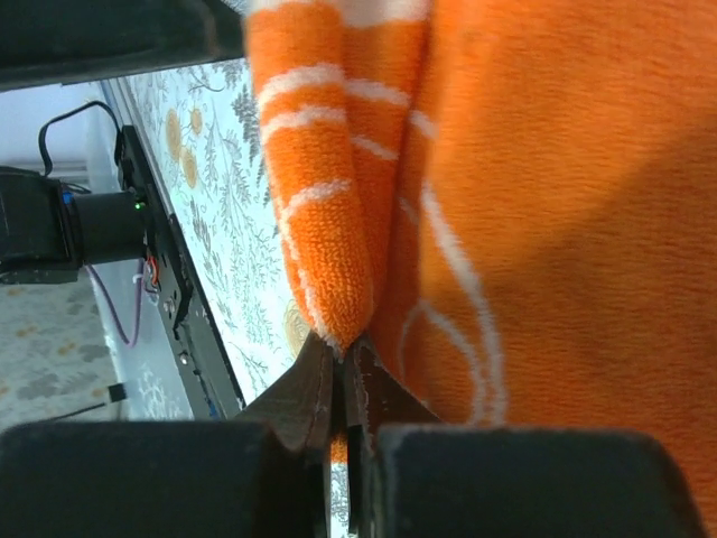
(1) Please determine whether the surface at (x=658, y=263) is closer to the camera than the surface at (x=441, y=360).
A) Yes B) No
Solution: A
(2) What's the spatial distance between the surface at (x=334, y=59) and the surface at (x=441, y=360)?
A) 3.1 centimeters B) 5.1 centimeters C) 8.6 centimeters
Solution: C
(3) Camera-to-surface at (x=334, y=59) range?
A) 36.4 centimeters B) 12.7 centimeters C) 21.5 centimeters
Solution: B
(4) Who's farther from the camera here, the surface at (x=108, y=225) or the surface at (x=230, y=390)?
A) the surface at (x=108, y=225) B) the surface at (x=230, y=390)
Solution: A
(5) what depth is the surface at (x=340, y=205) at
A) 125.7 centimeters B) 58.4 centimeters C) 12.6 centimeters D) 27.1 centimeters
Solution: C
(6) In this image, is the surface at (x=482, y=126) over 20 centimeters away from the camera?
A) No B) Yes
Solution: A
